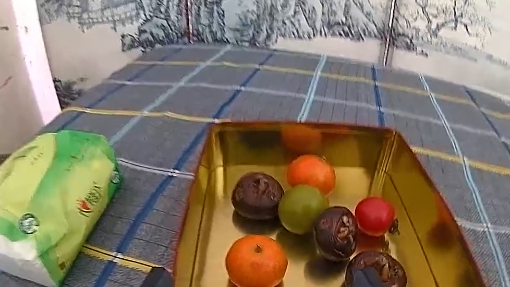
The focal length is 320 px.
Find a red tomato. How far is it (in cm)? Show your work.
Pixel: (374, 214)
Edges: (373, 197), (376, 236)
Size in pixels = √((376 - 373)² + (236 - 197)²) = 39 px
Actual size ≈ 3.0 cm
Depth = focal length · actual size / size in pixels = 320 · 3.0 / 39 = 24.6 cm
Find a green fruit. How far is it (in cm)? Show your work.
Pixel: (301, 204)
Edges: (285, 228), (315, 187)
Size in pixels = √((315 - 285)² + (228 - 187)²) = 51 px
Actual size ≈ 3.7 cm
Depth = focal length · actual size / size in pixels = 320 · 3.7 / 51 = 23.2 cm
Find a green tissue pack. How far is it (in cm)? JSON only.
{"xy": [32, 219], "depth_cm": 18.9}
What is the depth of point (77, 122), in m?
0.387
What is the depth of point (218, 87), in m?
0.469
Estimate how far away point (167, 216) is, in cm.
25.8
